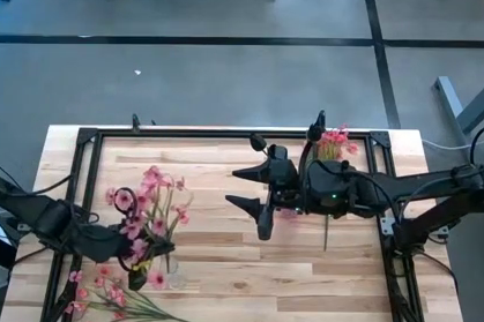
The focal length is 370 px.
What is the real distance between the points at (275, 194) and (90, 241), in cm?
31.8
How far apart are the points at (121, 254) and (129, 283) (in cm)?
5.9
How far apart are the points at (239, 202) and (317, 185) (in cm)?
15.9
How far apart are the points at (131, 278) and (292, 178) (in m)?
0.36
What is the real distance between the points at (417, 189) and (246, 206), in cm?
29.9
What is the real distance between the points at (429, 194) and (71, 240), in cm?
63.0
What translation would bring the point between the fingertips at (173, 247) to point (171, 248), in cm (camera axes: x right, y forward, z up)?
-0.3, -1.2, -0.1
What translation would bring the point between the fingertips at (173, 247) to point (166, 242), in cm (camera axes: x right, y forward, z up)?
-1.3, -1.3, 1.2
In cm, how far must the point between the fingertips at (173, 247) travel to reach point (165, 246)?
2.5
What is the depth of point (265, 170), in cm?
69.6
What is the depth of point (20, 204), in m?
0.67
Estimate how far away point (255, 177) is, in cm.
72.2
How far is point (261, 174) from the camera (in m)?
0.71
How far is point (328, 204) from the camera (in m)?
0.62
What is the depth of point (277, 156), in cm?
69.4
